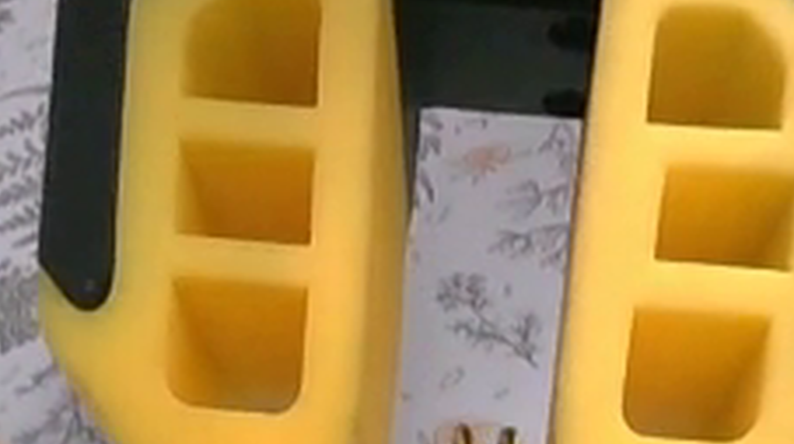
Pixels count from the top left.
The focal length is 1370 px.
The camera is 297 mm above the tabletop.
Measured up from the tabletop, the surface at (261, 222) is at 229 mm.
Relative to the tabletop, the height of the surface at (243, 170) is 236 mm.
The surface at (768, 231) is 225 mm above the tabletop.
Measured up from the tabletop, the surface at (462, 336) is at 0 mm.
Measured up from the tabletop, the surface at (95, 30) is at 247 mm.
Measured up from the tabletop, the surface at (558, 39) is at 218 mm.
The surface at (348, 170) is 236 mm above the tabletop.
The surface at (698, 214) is 227 mm above the tabletop.
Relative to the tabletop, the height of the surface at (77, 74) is 245 mm.
